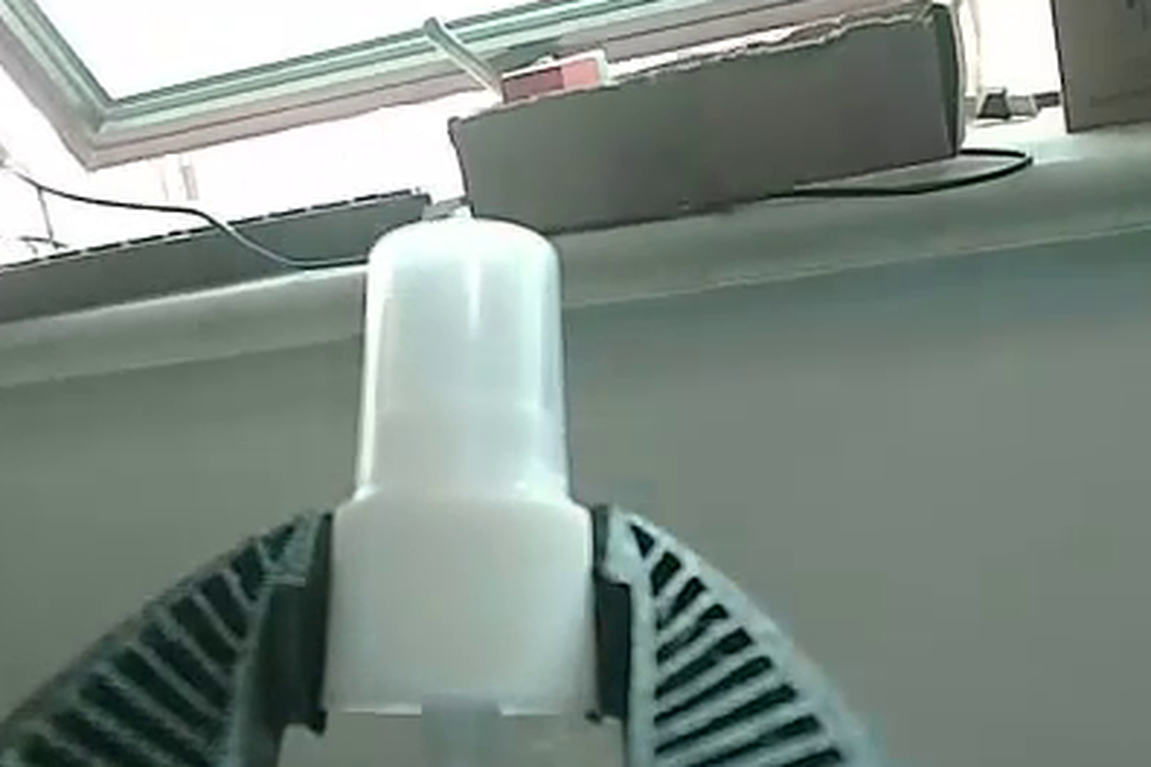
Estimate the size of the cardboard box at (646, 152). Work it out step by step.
Real size ≈ 18.3 cm
Edge pixels: (469, 201), (976, 62)
Apparent size = √((976 − 469)² + (201 − 62)²) = 526 px
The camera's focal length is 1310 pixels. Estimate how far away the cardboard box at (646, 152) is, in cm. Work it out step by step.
Depth = focal length × real size / apparent size = 1310 × 18.3 / 526 = 45.6 cm
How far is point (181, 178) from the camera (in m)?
1.018
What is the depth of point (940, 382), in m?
0.485
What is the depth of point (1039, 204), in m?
0.433
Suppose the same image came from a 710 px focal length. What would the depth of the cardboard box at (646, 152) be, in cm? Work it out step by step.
Depth = focal length × real size / apparent size = 710 × 18.3 / 526 = 24.7 cm
